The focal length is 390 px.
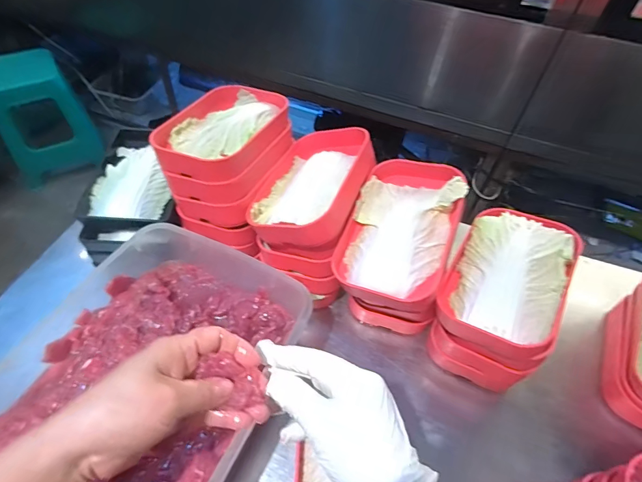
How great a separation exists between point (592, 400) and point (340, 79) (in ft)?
6.584

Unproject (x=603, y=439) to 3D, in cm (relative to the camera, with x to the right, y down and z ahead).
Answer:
(33.2, 23.3, 47.6)

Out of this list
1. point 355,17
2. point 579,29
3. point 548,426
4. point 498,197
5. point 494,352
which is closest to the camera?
point 494,352

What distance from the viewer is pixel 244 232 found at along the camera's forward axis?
53.7cm

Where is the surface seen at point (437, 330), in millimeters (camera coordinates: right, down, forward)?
(154, 118, 524)

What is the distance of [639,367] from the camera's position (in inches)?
18.61

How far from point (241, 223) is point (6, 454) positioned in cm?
32.4

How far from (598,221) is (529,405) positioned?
1379 millimetres

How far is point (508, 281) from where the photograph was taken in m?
0.454

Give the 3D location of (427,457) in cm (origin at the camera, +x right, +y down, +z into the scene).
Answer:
(12.5, 25.5, 46.8)

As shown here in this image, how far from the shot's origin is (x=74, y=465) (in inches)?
9.00

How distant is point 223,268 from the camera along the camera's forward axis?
51.8cm

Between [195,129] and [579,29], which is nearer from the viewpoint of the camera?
[195,129]

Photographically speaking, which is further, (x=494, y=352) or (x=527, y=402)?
(x=527, y=402)

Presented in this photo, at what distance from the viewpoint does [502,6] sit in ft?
3.041

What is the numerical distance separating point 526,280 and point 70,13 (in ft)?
7.109

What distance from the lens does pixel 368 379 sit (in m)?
0.292

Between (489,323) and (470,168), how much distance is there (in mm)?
952

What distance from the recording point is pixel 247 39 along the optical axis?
1.885 metres

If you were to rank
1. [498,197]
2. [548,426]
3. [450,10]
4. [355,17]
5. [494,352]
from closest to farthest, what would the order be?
[494,352], [548,426], [498,197], [355,17], [450,10]

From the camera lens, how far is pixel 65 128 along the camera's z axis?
68.82 inches

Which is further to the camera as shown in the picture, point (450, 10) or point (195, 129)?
point (450, 10)

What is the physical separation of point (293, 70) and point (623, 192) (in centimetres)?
158.3
